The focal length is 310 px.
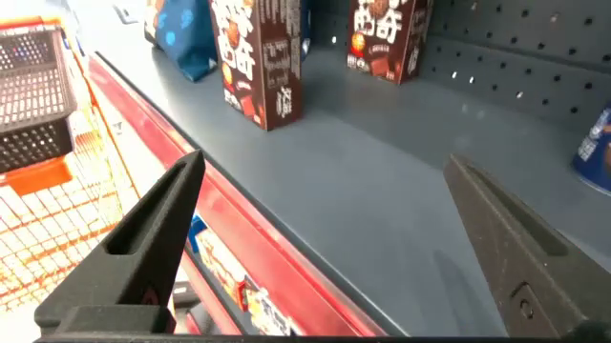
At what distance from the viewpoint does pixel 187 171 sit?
10.5 centimetres

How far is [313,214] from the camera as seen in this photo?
24.2 centimetres

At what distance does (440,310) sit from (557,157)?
21.8 centimetres

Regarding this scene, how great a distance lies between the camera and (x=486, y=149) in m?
0.303

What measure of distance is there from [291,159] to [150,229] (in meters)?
0.214

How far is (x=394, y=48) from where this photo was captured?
1.285ft

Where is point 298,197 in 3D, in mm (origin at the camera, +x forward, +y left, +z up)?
(256, 6, -22)

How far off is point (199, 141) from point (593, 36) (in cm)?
39.3

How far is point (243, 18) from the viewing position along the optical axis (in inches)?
10.98

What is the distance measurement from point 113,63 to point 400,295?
1.685 ft

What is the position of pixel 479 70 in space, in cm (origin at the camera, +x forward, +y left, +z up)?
(37.2, -20.8, 12.0)

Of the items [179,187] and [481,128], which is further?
[481,128]

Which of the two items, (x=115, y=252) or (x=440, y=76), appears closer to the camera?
(x=115, y=252)

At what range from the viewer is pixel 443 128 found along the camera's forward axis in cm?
33.0

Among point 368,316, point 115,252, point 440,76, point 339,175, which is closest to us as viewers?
point 115,252

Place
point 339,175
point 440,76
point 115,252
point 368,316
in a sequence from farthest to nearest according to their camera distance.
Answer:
point 440,76 > point 339,175 > point 368,316 > point 115,252

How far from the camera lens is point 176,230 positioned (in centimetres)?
9.4

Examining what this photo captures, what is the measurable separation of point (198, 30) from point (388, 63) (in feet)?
0.837

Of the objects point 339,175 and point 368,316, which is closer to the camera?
point 368,316

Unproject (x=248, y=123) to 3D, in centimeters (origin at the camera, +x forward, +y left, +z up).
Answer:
(33.9, 6.1, 5.1)

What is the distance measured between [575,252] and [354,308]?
0.145 meters

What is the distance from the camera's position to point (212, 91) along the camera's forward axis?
15.65 inches

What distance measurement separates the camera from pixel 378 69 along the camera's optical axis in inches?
16.50
